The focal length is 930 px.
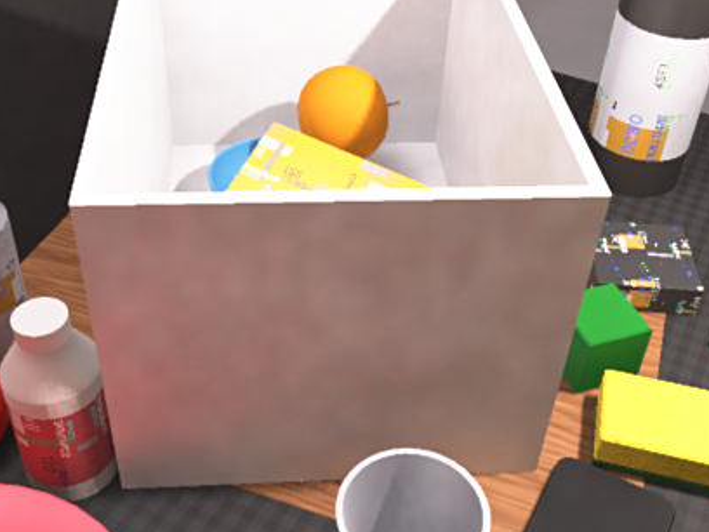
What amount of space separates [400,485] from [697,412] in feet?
0.71

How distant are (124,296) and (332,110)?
0.30m

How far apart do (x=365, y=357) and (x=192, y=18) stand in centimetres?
38.9

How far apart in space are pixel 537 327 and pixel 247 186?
187 mm

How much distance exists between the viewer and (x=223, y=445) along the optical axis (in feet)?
1.83

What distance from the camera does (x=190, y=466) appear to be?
0.57m

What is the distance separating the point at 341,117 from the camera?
28.49 inches

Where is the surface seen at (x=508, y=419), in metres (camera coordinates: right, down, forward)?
(0.092, 0.092, 0.565)

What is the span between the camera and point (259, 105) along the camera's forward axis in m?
0.83

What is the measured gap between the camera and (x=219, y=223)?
17.63 inches

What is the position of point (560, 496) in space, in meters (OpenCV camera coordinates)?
(0.126, 0.141, 0.579)

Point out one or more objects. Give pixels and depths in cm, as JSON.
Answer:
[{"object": "bottle", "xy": [673, 14], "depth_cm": 71.8}]

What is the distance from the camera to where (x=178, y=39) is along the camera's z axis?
2.573 ft

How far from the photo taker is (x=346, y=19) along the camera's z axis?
0.79 metres

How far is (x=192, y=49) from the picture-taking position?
79.2cm
